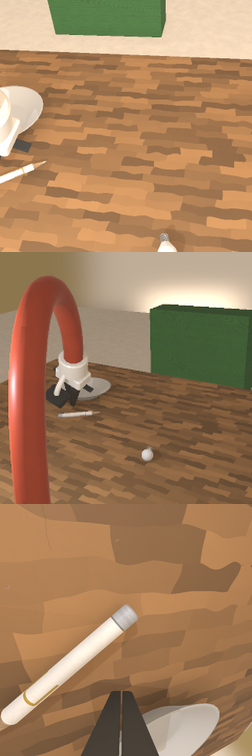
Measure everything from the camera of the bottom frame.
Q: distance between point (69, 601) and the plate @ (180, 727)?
21.5 centimeters
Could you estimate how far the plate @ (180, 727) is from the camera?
19.4 centimeters
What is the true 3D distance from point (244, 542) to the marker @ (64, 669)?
13.8 centimeters
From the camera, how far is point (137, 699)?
13.4 centimeters
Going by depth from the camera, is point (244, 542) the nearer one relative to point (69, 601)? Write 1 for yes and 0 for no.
0
